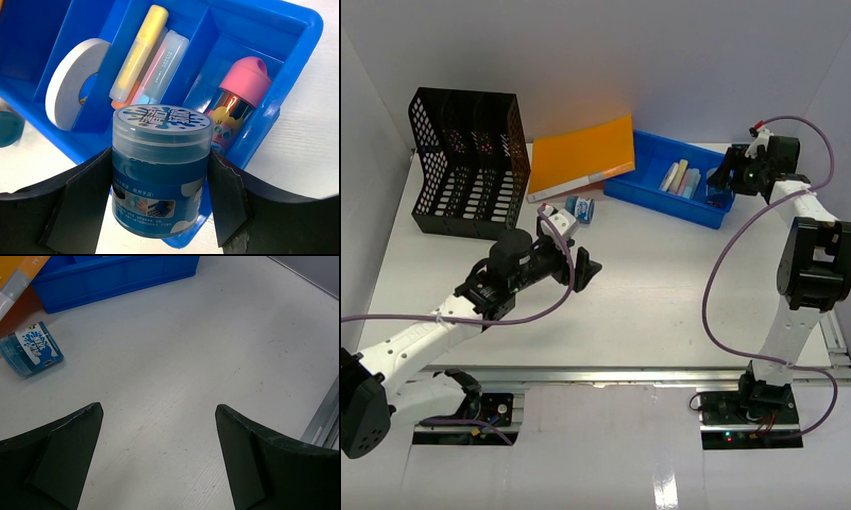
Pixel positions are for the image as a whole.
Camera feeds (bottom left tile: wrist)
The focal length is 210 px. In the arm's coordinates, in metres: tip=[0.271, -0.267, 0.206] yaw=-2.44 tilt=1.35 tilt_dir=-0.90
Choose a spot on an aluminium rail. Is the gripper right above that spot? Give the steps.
Aluminium rail: pixel (323, 420)
Going straight down, the gripper lands at: (148, 450)
Gap right in the image: about 0.310 m
Gap up in the image: about 0.056 m
Image right, in the arm's axes = (cos(yaw), sin(yaw)) = (cos(-2.44), sin(-2.44)) = (-0.764, -0.645)
Image up, in the arm's axes = (-sin(yaw), cos(yaw)) = (0.645, -0.764)
Move = gap right * image right + gap up * image up = 0.310 * (-0.764, -0.645) + 0.056 * (0.645, -0.764) = (-0.201, -0.243) m
Goal = tip + move = (0.271, -0.267) + (-0.201, -0.243) = (0.070, -0.510) m
Distance to move = sqrt((-0.201)^2 + (-0.243)^2) = 0.315 m
Lined up (within 0.02 m)? 0.315 >= 0.02, so no
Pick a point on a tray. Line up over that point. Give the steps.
Tray: pixel (116, 280)
Going straight down, the gripper lands at: (148, 450)
Gap right in the image: about -0.075 m
Gap up in the image: about 0.307 m
Image right, in the arm's axes = (cos(yaw), sin(yaw)) = (cos(-2.44), sin(-2.44)) = (-0.764, -0.645)
Image up, in the arm's axes = (-sin(yaw), cos(yaw)) = (0.645, -0.764)
Move = gap right * image right + gap up * image up = -0.075 * (-0.764, -0.645) + 0.307 * (0.645, -0.764) = (0.255, -0.186) m
Goal = tip + move = (0.271, -0.267) + (0.255, -0.186) = (0.526, -0.453) m
Distance to move = sqrt(0.255^2 + (-0.186)^2) = 0.316 m
Lined up to begin with (within 0.02 m)? 0.316 >= 0.02, so no
